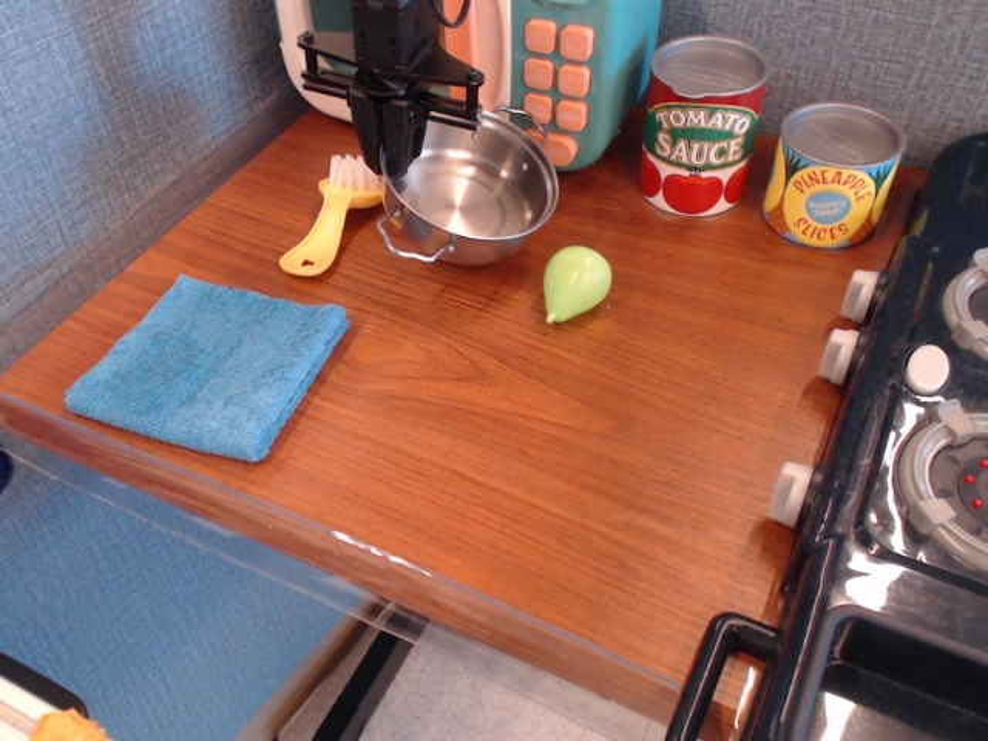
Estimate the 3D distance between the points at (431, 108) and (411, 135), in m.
0.017
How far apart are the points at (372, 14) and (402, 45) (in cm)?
2.0
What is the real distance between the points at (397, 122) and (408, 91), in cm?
1.7
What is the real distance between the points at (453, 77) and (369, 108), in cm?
5.0
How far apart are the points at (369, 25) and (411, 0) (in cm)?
2.4
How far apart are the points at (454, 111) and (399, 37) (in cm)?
4.7
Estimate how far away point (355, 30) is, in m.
0.463
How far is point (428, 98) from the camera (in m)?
0.489
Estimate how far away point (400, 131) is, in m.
0.494
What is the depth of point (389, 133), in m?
0.523
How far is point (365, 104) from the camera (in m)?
0.489
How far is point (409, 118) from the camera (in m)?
0.485
